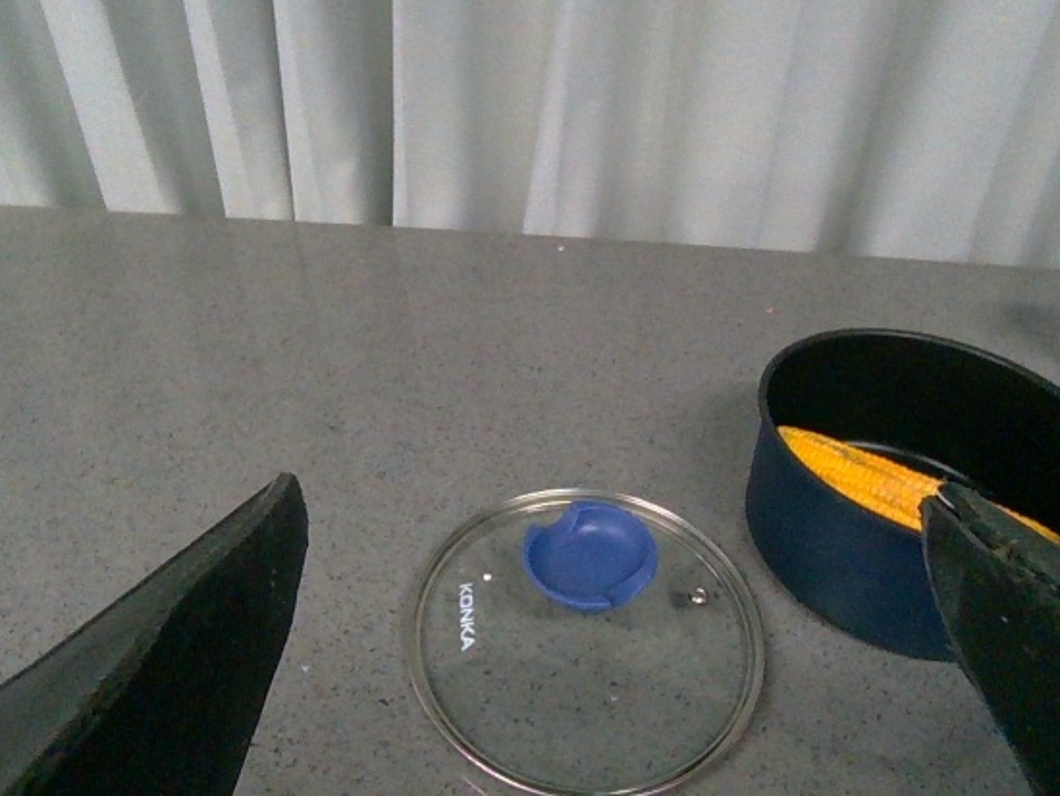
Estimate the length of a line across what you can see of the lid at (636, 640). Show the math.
Physical size ≈ 16.4 cm
Edges: (407, 640), (762, 640)
Apparent size = 762 - 407 = 355 px
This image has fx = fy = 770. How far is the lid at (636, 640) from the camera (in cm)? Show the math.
Depth = focal length · physical size / apparent size = 770 · 16.4 / 355 = 35.6 cm
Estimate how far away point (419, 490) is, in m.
0.443
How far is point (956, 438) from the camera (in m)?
0.443
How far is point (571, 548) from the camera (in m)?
0.346
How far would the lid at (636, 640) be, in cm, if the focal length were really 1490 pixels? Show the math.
Depth = focal length · physical size / apparent size = 1490 · 16.4 / 355 = 68.8 cm
